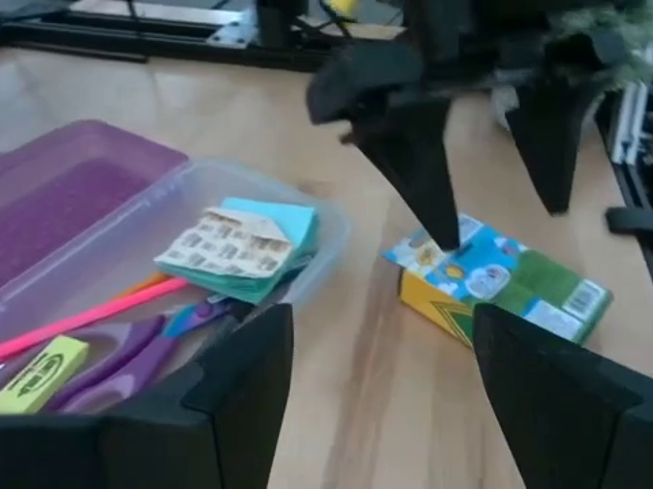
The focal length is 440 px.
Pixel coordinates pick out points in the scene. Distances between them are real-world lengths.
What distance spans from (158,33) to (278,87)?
0.649 feet

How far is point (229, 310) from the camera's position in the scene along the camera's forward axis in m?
0.258

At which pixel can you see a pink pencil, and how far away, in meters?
(79, 321), 0.250 meters

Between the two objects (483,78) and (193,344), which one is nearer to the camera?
(483,78)

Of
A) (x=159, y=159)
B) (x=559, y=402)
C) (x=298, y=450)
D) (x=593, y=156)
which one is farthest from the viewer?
(x=593, y=156)

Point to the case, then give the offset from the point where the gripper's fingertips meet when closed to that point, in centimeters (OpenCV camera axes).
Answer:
(325,242), offset (-1.5, -2.1, 16.7)

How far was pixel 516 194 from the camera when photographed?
1.142 ft

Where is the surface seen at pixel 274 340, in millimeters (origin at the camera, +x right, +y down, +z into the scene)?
(-10, 19, 87)

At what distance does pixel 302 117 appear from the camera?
441 mm

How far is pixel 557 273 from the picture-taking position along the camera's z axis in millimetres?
249

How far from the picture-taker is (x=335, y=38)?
52.0cm

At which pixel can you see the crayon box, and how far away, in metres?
(504, 283), 0.244 metres

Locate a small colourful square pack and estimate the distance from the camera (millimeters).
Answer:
(234, 243), 274 millimeters

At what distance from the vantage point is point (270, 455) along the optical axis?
0.087 meters

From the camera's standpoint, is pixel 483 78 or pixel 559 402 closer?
pixel 559 402

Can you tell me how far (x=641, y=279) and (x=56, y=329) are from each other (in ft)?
1.180

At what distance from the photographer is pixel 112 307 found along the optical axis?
0.851ft

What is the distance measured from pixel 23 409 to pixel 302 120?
0.325 meters

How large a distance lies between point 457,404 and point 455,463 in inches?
1.21

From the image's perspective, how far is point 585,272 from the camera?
0.288 m

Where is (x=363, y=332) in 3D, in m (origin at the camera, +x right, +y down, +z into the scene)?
(0.022, 0.052, 0.258)
